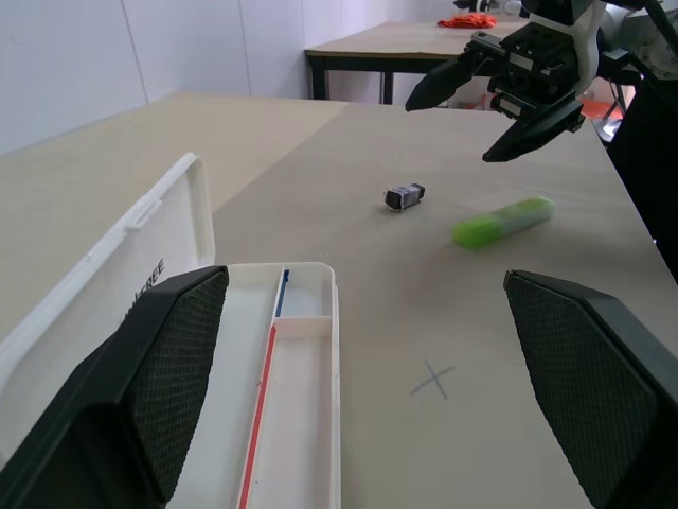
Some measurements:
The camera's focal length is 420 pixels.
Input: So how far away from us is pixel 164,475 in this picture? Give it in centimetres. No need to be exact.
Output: From where the picture was taken, pixel 164,475 is about 7 centimetres away.
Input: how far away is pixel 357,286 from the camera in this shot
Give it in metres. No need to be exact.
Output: Measured from the camera, pixel 357,286 is 0.29 metres away.
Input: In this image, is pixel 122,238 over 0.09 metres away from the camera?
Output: yes
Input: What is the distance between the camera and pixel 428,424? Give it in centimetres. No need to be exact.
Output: Pixel 428,424 lies at roughly 20 centimetres from the camera.
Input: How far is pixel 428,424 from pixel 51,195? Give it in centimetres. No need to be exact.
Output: The Euclidean distance from pixel 428,424 to pixel 51,195 measures 46 centimetres.
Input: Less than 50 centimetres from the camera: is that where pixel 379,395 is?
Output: yes
